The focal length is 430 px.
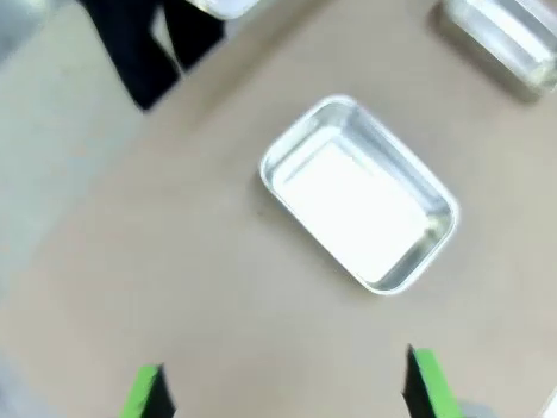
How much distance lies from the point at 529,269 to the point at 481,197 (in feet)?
0.358

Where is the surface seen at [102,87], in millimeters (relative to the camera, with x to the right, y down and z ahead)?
(-634, -449, 1444)

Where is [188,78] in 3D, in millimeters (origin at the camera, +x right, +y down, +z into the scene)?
(-105, -155, 488)

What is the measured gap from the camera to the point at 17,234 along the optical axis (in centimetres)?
133.4

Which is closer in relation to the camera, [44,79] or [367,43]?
[367,43]

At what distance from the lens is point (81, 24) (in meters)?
1.498

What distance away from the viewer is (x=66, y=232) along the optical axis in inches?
17.43

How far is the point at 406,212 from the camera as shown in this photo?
1.534 ft

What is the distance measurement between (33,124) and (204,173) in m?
1.288

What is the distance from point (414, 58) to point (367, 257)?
262 millimetres

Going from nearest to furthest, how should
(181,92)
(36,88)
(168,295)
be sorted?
(168,295)
(181,92)
(36,88)

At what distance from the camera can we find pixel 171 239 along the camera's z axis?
44.8 cm

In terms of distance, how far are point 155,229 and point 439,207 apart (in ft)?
0.994

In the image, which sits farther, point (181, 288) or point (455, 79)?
point (455, 79)

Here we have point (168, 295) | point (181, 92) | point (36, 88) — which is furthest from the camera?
point (36, 88)

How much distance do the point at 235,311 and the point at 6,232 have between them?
1289 mm

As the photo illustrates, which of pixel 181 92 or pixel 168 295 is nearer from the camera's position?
pixel 168 295

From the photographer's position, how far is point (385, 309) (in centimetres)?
44.6

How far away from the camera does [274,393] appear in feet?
1.386

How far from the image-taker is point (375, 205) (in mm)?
467

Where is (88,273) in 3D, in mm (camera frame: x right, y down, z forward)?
(-207, 68, 436)

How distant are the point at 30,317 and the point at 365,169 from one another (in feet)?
1.363

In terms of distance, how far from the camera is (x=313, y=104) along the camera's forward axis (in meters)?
0.489
